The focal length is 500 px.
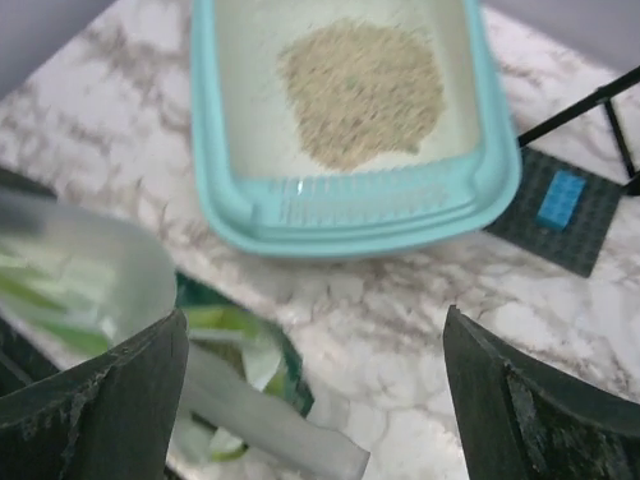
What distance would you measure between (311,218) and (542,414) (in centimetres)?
40.5

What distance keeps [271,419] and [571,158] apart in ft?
1.770

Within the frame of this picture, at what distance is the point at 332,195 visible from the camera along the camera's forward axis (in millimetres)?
490

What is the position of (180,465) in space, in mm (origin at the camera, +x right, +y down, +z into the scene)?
(-140, 227, 496)

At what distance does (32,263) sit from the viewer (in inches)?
7.32

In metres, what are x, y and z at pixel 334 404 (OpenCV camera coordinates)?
(0.015, 0.169, 0.510)

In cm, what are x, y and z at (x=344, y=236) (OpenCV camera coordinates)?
(2.3, -0.3, 47.6)

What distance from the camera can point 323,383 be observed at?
51.9 centimetres

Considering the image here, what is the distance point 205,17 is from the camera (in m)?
0.520

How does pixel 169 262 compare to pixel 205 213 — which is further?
pixel 205 213

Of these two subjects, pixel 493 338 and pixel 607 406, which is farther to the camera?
pixel 493 338

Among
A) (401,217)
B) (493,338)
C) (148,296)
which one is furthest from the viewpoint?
(401,217)

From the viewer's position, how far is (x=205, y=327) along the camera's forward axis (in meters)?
0.340

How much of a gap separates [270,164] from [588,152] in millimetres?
392

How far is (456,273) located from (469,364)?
453 millimetres

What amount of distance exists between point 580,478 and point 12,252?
194 millimetres

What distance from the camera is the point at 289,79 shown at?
0.675 m

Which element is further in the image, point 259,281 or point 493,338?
point 259,281

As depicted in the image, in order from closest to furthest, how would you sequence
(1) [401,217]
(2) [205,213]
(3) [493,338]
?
(3) [493,338]
(1) [401,217]
(2) [205,213]

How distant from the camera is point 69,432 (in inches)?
3.27

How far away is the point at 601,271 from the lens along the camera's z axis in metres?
0.546

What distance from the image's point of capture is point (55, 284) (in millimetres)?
186

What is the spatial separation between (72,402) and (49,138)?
2.236 feet
